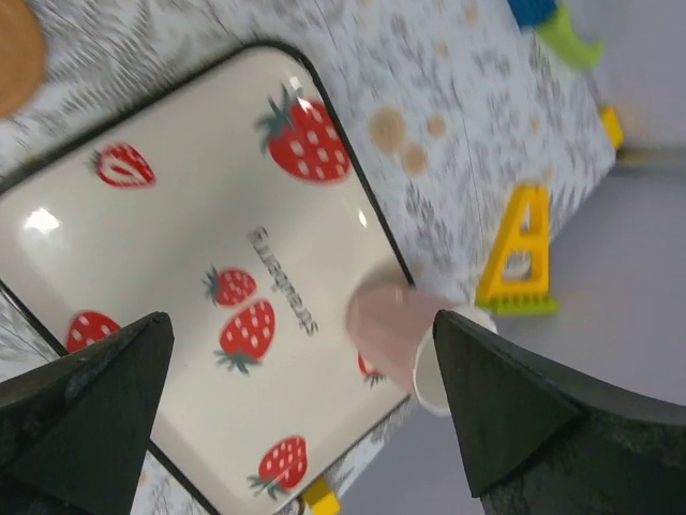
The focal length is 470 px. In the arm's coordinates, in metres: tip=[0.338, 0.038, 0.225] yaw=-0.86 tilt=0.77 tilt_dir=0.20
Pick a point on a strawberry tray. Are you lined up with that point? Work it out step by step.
Strawberry tray: pixel (197, 215)
Spot straight below the gripper: (178, 229)
Error right in the image ≈ 0.016 m
Error up in the image ≈ 0.010 m
Image right, in the arm's axes = (cos(yaw), sin(yaw)) = (cos(-0.86), sin(-0.86)) = (0.652, -0.758)
Image up, in the arm's axes = (-sin(yaw), cos(yaw)) = (0.758, 0.652)
Move = error right × image right + error up × image up = 0.016 × (0.652, -0.758) + 0.010 × (0.758, 0.652) = (0.018, -0.006) m
Target = tip + move = (0.338, 0.038) + (0.018, -0.006) = (0.356, 0.032) m
Distance to move = √(0.018² + (-0.006)²) = 0.019 m
Lined up (within 0.02 m)? 0.019 < 0.02, so yes
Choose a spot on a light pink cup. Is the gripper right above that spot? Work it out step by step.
Light pink cup: pixel (392, 311)
Spot straight below the gripper: (178, 229)
Error right in the image ≈ 0.147 m
Error up in the image ≈ -0.066 m
Image right, in the arm's axes = (cos(yaw), sin(yaw)) = (cos(-0.86), sin(-0.86)) = (0.652, -0.758)
Image up, in the arm's axes = (-sin(yaw), cos(yaw)) = (0.758, 0.652)
Move = error right × image right + error up × image up = 0.147 × (0.652, -0.758) + (-0.066) × (0.758, 0.652) = (0.046, -0.154) m
Target = tip + move = (0.338, 0.038) + (0.046, -0.154) = (0.384, -0.116) m
Distance to move = √(0.046² + (-0.154)²) = 0.161 m
Lined up (within 0.02 m)? 0.161 ≥ 0.02, so no
